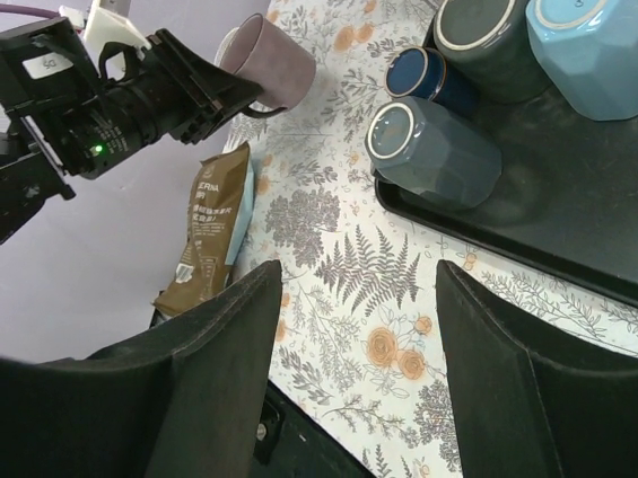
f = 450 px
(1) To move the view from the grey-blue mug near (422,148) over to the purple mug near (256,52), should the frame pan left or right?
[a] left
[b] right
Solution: [a] left
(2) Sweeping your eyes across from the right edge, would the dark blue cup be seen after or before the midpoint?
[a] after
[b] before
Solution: [b] before
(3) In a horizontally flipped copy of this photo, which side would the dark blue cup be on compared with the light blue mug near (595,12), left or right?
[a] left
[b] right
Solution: [b] right
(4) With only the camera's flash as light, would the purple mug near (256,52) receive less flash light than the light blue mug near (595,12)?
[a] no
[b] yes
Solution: [b] yes
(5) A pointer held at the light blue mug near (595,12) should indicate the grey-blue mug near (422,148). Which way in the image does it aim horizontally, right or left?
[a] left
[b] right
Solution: [a] left
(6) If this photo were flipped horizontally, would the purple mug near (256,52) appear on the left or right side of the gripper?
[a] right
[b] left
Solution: [a] right
